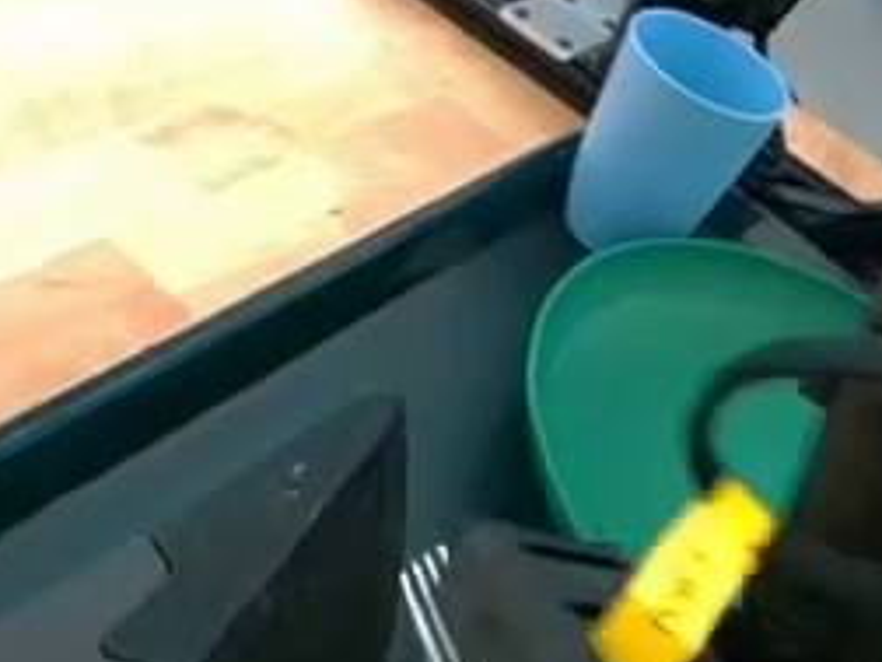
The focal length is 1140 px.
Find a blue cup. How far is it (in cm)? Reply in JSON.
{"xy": [691, 110], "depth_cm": 48.7}
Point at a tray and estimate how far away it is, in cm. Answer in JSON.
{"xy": [400, 320], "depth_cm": 45.6}
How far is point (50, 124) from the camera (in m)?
0.46
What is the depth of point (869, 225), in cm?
59.5
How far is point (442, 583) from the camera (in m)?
0.21
